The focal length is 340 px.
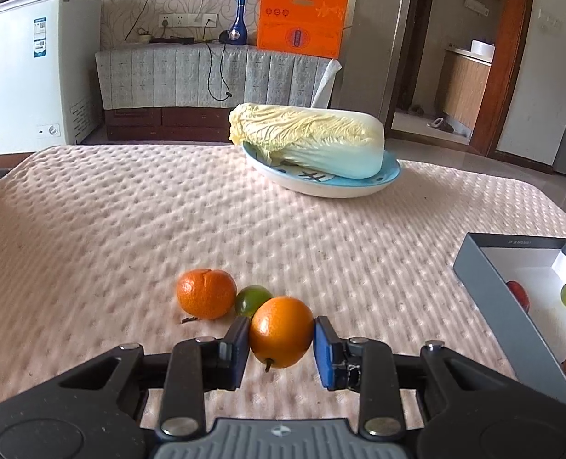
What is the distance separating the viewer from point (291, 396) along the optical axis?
18.3 centimetres

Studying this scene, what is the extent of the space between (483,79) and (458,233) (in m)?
2.896

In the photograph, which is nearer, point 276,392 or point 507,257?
point 276,392

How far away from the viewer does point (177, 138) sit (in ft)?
5.536

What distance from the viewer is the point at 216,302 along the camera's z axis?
8.32 inches

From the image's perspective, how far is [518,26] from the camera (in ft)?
5.647

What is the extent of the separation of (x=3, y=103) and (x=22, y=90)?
0.476 ft

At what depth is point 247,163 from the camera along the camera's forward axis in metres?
0.436

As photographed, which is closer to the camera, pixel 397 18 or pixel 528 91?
pixel 397 18

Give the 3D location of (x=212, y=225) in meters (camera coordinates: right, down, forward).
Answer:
(-0.066, -0.004, 0.316)

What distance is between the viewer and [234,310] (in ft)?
0.749

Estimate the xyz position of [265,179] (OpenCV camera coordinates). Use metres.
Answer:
(-0.020, -0.060, 0.408)

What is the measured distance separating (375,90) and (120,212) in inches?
79.57

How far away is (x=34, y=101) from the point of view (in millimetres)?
1242

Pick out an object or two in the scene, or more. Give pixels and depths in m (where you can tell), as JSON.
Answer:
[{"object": "napa cabbage", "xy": [311, 138], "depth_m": 0.389}, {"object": "table", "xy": [100, 232], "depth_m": 0.286}, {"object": "blue-rimmed plate", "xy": [320, 186], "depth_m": 0.351}, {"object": "dimpled tangerine", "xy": [206, 294], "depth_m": 0.209}, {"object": "green grape", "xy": [252, 301]}, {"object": "smooth orange fruit", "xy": [281, 338], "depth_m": 0.127}]

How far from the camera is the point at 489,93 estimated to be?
2.207 m

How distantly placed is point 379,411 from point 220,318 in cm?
17.6

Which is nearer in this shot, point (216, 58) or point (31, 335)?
point (31, 335)
